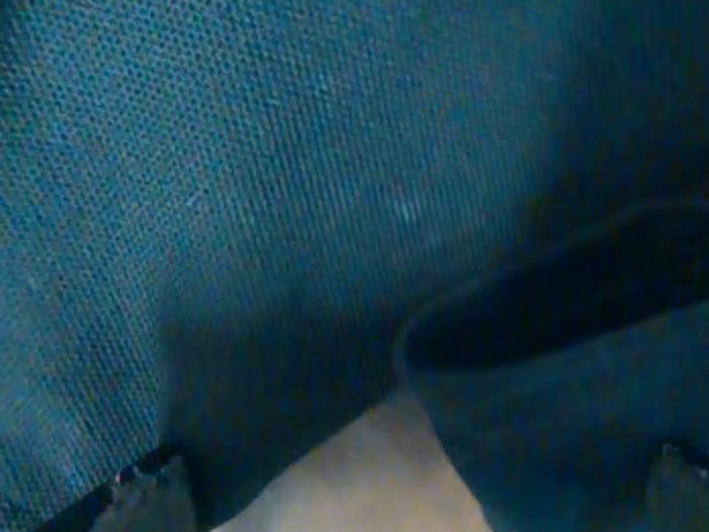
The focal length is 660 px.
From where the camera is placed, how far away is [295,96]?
8.1 centimetres

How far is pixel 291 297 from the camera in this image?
0.090 m

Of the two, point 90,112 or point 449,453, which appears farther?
point 449,453

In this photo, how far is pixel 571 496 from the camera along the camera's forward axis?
0.327 ft

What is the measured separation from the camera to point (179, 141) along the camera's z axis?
0.269ft

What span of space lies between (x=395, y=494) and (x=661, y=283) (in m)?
0.055

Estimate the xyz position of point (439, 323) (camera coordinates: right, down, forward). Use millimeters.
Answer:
(13, 8, 96)

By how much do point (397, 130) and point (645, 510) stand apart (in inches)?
2.75

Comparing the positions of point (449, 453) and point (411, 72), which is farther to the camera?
point (449, 453)

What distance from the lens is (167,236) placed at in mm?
86

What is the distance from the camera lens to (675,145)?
0.090 metres

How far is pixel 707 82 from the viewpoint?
8.6 centimetres

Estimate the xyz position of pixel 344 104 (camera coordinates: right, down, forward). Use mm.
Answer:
(-1, -20, 82)

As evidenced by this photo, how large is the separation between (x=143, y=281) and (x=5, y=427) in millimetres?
29

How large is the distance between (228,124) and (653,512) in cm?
8.2

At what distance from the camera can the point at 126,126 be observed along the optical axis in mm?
82

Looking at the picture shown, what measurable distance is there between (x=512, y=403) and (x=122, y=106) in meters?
0.066

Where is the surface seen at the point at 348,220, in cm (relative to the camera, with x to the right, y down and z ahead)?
(-0.1, -0.6, 8.7)

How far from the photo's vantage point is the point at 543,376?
9.4cm

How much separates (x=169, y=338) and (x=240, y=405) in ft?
0.046
